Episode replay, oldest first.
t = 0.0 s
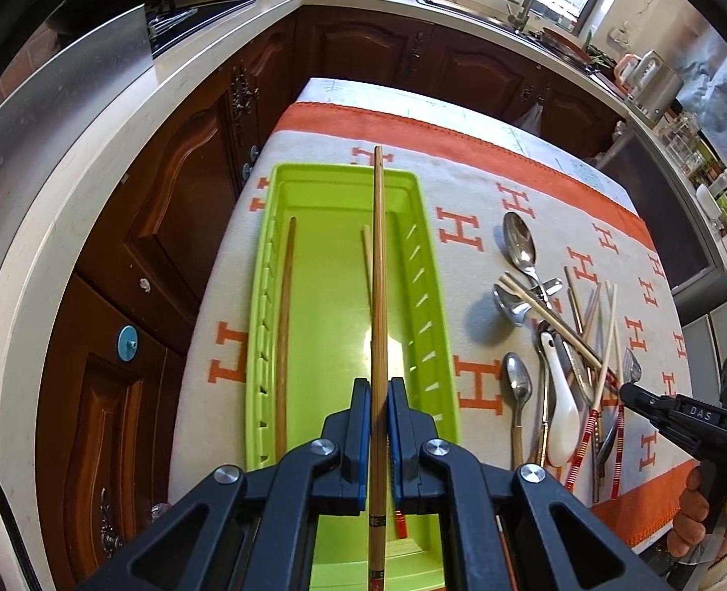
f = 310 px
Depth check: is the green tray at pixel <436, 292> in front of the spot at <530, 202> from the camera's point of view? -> Yes.
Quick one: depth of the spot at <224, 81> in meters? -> 0.344
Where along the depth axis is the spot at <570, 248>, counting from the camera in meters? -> 0.309
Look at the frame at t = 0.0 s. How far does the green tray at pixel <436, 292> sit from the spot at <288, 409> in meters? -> 0.124
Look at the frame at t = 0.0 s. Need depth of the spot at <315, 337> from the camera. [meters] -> 0.213
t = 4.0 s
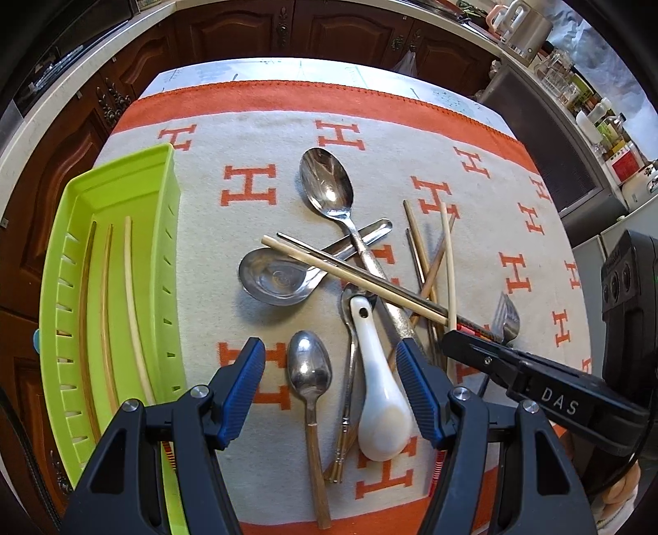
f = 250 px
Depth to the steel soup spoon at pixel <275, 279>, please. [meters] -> 0.146
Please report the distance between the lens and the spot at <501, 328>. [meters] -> 0.193
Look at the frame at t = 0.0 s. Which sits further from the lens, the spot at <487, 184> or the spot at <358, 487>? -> spot at <487, 184>
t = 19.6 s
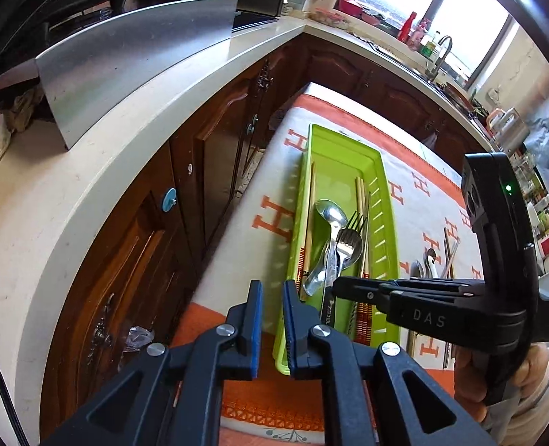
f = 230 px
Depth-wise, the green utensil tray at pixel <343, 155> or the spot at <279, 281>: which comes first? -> spot at <279, 281>
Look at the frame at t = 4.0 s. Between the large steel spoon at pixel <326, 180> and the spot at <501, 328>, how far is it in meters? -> 0.205
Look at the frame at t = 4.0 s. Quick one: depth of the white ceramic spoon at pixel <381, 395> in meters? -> 0.143
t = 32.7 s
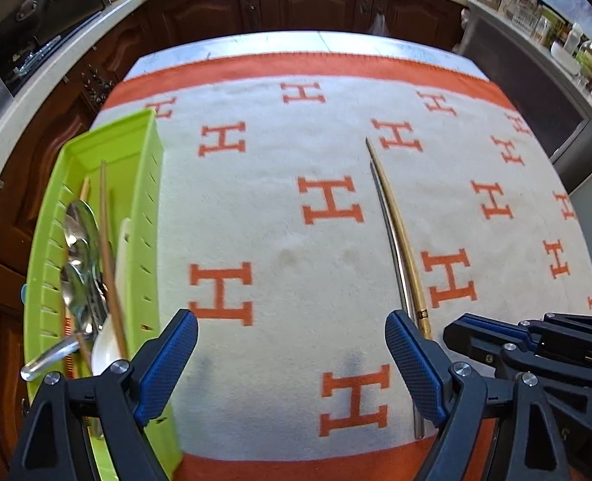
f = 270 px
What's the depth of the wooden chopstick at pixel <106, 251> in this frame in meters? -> 0.151
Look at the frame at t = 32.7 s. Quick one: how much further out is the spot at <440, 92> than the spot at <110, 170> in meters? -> 0.066
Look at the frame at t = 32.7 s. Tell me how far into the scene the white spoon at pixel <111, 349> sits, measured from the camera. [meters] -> 0.134
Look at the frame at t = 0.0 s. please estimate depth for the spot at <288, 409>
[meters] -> 0.187
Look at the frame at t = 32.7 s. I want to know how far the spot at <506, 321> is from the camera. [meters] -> 0.166
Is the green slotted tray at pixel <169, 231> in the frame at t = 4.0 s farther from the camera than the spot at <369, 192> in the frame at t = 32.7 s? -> No.
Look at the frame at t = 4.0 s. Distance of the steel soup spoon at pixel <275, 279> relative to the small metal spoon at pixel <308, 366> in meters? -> 0.059
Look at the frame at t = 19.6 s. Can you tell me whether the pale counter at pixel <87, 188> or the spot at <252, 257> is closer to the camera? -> pale counter at pixel <87, 188>
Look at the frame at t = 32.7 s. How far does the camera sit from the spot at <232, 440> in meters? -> 0.135
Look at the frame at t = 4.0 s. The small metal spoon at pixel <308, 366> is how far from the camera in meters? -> 0.154
